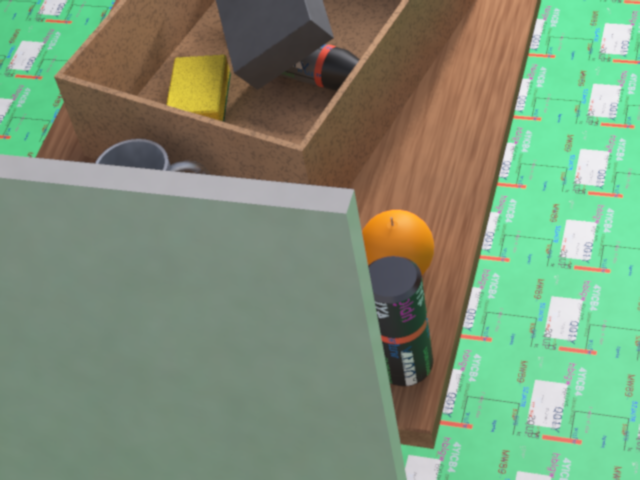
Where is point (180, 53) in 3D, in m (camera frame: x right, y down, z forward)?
(-0.163, -0.217, 1.670)

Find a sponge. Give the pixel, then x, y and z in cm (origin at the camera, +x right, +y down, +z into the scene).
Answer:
(200,85), at (-13.2, -17.1, 158.3)

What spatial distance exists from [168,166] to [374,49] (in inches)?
9.45

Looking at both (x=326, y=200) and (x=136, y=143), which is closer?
(x=326, y=200)

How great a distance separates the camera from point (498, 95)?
1.56m

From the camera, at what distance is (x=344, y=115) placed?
4.715 ft

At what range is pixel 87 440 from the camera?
1199 millimetres

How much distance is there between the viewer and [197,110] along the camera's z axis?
1.56m

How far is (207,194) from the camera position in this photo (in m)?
0.91

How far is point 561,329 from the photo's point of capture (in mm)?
2220

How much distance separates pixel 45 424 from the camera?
3.923ft

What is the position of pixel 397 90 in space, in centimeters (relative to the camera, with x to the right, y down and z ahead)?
(8.3, -16.0, 153.8)

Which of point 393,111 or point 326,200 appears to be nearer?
point 326,200

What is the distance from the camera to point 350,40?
1643 mm

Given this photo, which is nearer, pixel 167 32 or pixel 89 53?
pixel 89 53

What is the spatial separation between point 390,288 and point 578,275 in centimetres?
110.6

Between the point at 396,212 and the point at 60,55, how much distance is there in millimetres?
1578

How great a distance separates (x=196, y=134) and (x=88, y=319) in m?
0.43
